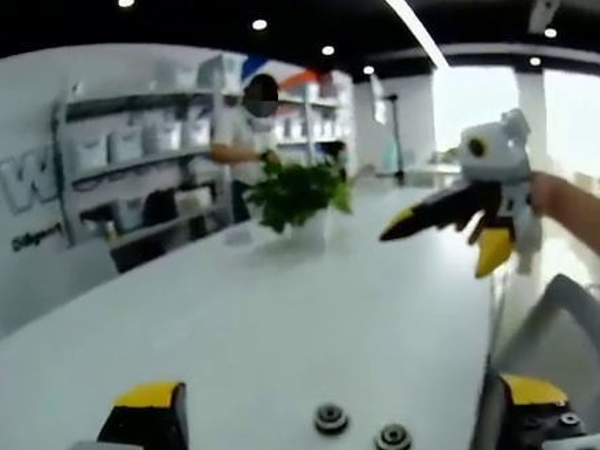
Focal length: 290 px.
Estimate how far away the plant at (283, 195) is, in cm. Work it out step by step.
Real size ~ 30.1 cm
Opposite edges: (253, 204), (340, 179)
Size in pixels = sqrt((340 - 253)**2 + (204 - 179)**2) = 91 px
Depth = focal length * real size / size in pixels = 290 * 30.1 / 91 = 95.9 cm
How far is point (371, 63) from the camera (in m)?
4.741
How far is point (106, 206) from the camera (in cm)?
194.4
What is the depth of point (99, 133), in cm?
174.5
